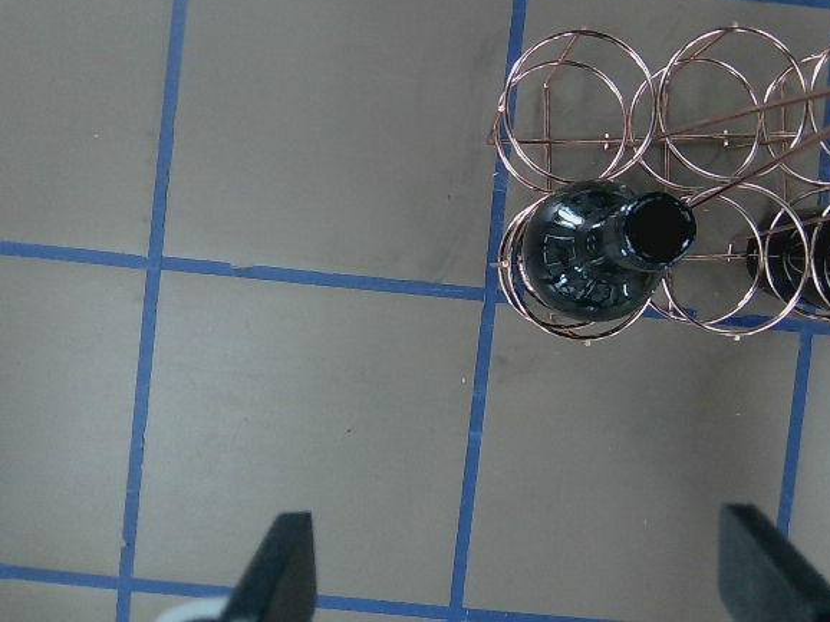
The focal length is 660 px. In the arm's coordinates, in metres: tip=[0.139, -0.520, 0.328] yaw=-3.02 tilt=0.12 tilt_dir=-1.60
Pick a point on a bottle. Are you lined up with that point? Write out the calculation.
Bottle: pixel (629, 249)
Spot straight below the gripper: (474, 366)
Gap right in the picture ≈ 0.048 m
Gap up in the picture ≈ 0.070 m
Picture right, in the arm's axes = (cos(yaw), sin(yaw)) = (cos(-3.02), sin(-3.02)) = (-0.993, -0.121)
Picture up, in the arm's axes = (-sin(yaw), cos(yaw)) = (0.121, -0.993)
Move = gap right × picture right + gap up × picture up = 0.048 × (-0.993, -0.121) + 0.070 × (0.121, -0.993) = (-0.039, -0.075) m
Target = tip + move = (0.139, -0.520) + (-0.039, -0.075) = (0.100, -0.595) m
Distance to move = √((-0.039)² + (-0.075)²) = 0.085 m
Lined up (within 0.02 m)? 0.085 ≥ 0.02, so no
